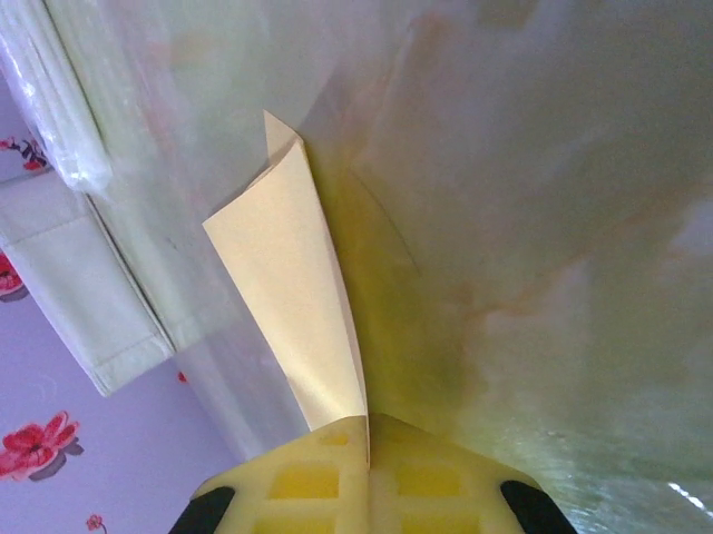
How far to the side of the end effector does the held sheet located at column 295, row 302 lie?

left 0.019 meters

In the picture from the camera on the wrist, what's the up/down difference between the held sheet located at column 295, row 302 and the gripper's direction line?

up 0.014 meters

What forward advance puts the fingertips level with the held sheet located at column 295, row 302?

0.034 meters

